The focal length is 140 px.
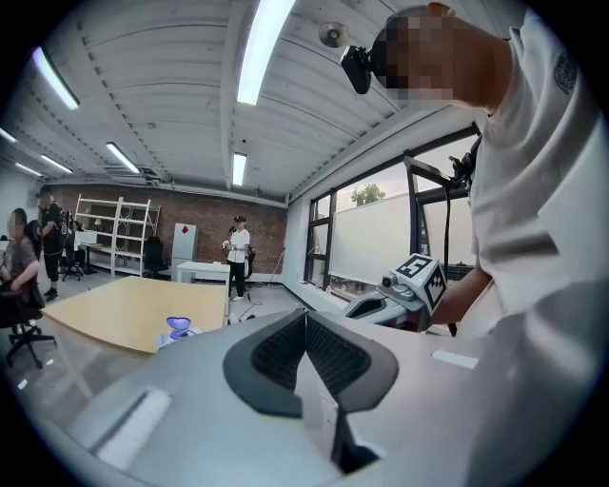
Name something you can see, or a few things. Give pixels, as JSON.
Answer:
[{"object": "pack", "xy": [176, 330]}]

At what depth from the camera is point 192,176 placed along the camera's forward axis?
10.458 ft

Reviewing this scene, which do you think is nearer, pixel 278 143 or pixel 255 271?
pixel 278 143

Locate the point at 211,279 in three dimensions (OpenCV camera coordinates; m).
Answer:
(-2.620, 1.093, 3.642)

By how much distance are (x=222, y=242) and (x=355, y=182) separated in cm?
385.8

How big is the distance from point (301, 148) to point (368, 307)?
2.700 m

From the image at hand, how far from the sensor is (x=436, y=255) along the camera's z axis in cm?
125.8

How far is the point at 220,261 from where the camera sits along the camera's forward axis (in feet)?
12.798

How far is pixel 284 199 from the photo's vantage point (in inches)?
187.31

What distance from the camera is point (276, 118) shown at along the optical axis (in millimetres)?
1605

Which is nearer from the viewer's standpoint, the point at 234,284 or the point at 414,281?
the point at 414,281

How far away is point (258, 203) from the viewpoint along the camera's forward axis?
4409 mm

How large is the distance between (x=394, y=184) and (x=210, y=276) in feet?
15.549

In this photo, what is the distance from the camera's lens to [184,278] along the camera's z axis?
113.19 inches

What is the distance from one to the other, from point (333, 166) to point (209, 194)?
10.955 ft

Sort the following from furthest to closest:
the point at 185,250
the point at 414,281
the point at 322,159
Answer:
the point at 185,250
the point at 322,159
the point at 414,281

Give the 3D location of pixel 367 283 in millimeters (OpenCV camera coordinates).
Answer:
(1023, 676, 2097)

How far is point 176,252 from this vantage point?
9.408 ft
